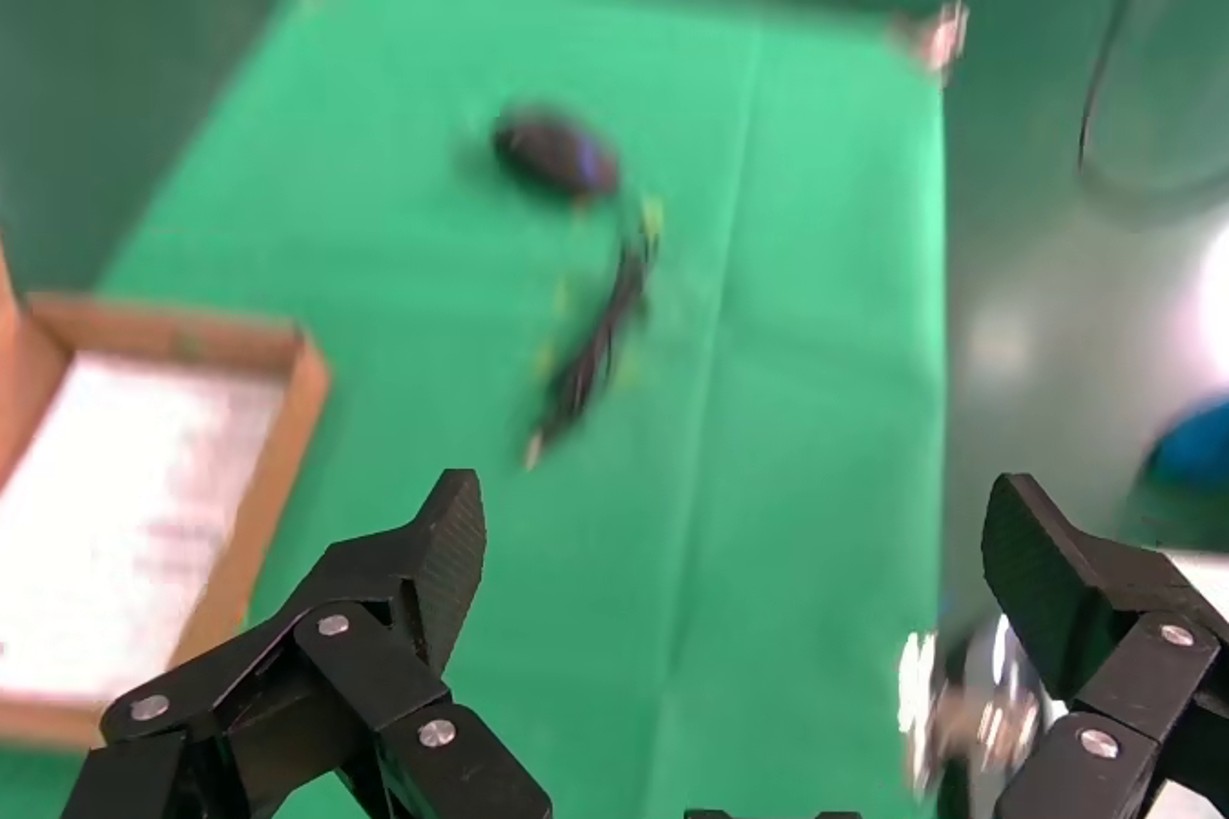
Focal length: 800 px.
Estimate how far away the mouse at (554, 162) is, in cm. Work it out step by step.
Real size ≈ 5.7 cm
Edges: (543, 187), (574, 121)
Size in the image = √((574 - 543)² + (187 - 121)²) = 73 px
Depth = focal length · real size / size in the image = 800 · 5.7 / 73 = 62.5 cm
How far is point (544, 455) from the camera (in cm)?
49.0
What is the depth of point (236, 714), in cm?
9.6
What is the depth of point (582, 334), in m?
0.533
